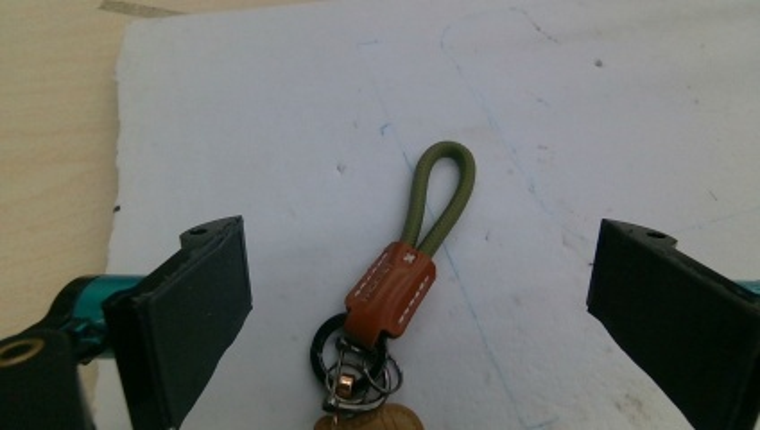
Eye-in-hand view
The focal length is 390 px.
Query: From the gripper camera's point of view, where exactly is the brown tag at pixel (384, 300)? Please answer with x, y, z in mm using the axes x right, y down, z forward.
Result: [2, 31, 141]
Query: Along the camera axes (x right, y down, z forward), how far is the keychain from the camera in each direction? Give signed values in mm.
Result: [-6, 56, 133]
